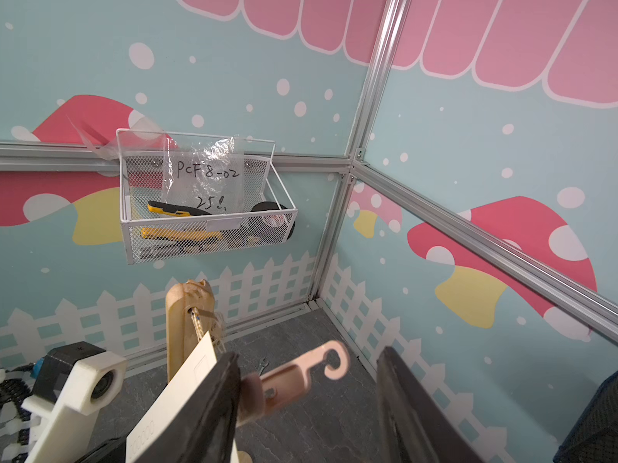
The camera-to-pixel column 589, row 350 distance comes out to 367 mm.
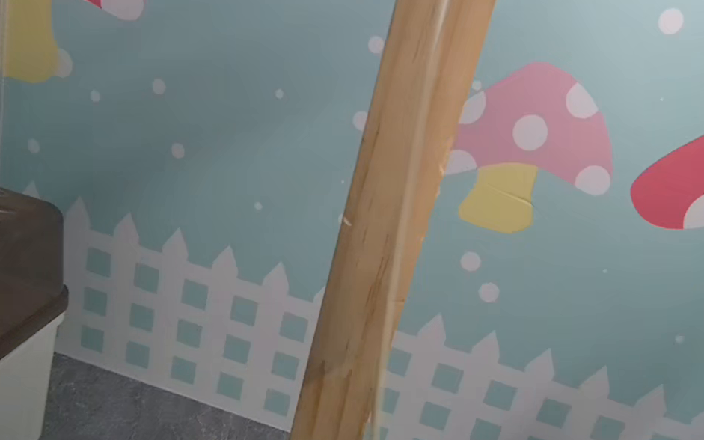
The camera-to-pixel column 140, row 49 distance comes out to 515 mm.
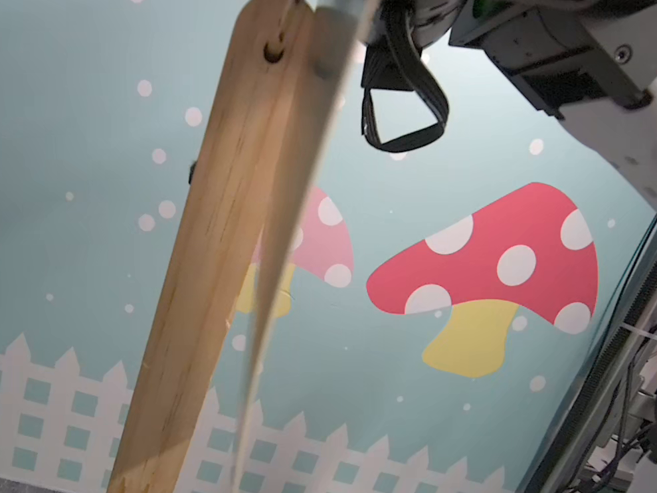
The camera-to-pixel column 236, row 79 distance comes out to 141 mm.
